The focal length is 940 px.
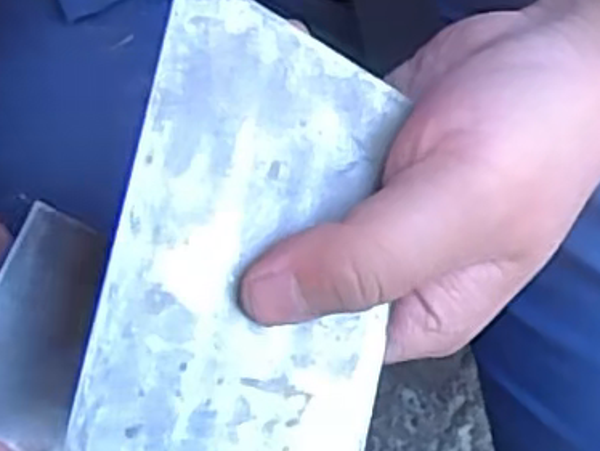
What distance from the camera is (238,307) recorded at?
0.241 metres

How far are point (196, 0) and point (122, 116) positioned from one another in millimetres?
139

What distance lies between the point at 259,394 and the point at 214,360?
15mm

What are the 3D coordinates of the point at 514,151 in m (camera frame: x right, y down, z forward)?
(0.053, -0.018, 0.226)

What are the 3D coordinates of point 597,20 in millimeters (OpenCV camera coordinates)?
(86, -59, 261)

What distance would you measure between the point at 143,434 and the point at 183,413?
11 mm

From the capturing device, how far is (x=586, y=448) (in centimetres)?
39.8

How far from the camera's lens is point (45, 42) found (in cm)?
37.5

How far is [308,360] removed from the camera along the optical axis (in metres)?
0.246

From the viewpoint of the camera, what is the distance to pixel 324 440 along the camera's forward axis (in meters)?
0.247

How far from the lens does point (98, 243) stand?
0.287m

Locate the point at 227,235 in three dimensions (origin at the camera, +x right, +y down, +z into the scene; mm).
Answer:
(-18, 2, 240)

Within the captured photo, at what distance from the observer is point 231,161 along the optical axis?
9.51 inches

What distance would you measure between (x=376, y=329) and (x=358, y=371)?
0.012 meters

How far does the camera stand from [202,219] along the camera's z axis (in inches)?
9.41

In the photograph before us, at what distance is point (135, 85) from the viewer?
373mm

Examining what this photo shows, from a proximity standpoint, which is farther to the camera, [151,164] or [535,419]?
[535,419]

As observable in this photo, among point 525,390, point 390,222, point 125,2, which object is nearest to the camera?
point 390,222

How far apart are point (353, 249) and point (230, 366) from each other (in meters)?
0.045

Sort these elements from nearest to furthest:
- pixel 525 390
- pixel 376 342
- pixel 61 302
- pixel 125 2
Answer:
pixel 376 342 → pixel 61 302 → pixel 125 2 → pixel 525 390

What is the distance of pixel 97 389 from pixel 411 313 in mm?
81

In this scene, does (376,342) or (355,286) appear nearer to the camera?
(355,286)
